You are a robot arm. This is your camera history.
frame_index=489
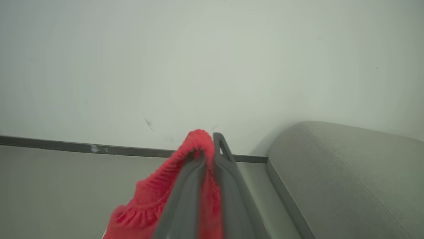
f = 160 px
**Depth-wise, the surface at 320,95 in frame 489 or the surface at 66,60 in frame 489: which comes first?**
The surface at 66,60 in frame 489

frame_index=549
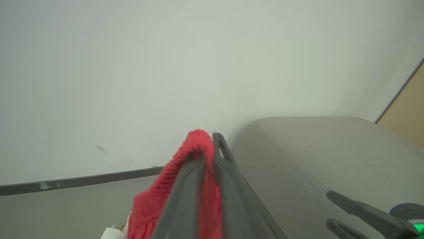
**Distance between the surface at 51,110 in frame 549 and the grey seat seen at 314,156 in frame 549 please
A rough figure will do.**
~789 mm

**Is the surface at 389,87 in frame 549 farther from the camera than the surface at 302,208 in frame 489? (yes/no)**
Yes

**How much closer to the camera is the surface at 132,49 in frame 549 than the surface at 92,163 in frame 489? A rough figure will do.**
151 mm

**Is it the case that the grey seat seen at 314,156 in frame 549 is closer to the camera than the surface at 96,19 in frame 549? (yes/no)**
No

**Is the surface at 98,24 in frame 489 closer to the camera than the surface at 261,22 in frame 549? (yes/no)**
Yes

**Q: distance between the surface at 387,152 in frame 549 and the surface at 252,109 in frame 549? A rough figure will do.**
~556 mm

